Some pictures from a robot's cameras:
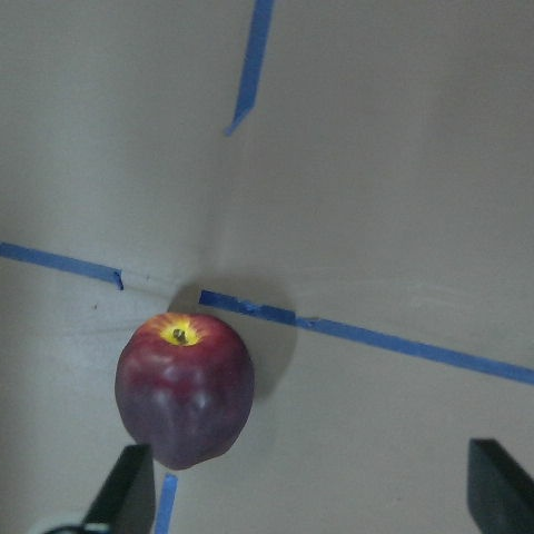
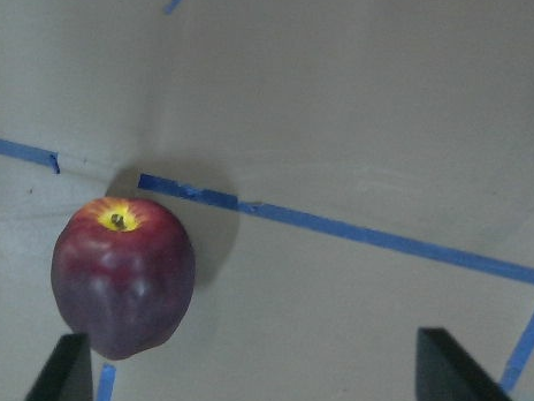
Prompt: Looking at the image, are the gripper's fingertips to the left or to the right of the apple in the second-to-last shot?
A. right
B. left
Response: A

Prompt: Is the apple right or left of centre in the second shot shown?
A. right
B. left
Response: B

